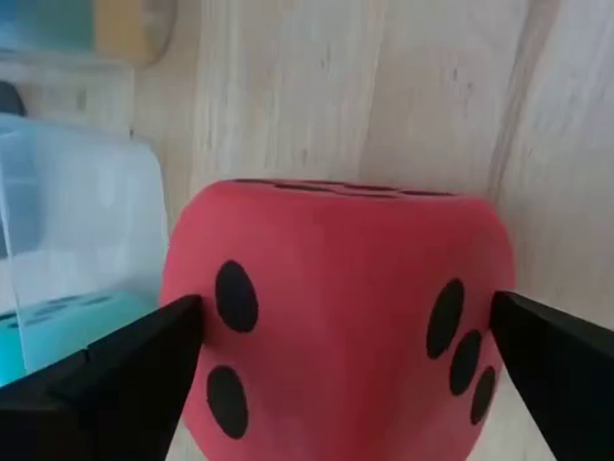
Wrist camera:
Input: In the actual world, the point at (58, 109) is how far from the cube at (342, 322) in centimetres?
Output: It's about 24.2 cm.
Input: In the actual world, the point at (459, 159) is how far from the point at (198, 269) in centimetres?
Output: It's about 9.2 cm.
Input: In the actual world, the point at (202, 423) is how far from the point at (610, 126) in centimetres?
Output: It's about 14.0 cm.
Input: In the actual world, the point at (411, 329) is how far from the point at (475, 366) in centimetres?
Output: It's about 3.5 cm.
